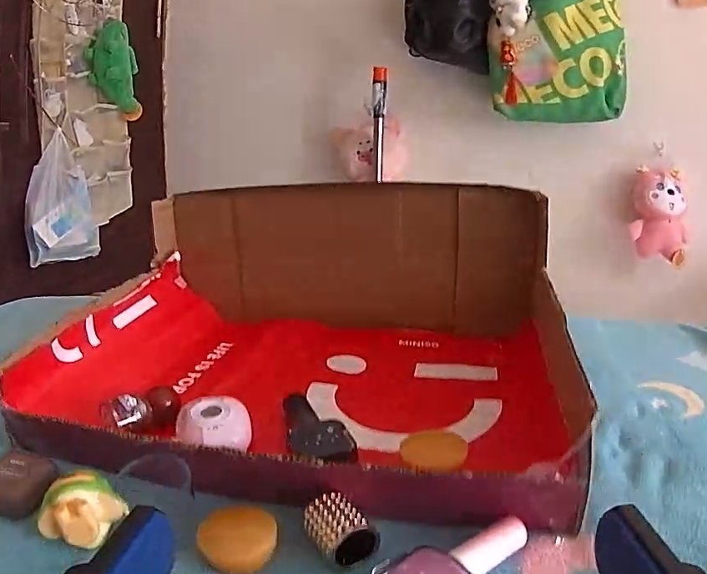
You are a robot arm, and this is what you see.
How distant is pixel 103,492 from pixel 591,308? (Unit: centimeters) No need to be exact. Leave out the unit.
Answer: 131
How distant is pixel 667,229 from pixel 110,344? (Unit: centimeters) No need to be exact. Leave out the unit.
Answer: 121
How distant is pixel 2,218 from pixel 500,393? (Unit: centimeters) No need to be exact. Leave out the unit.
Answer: 108
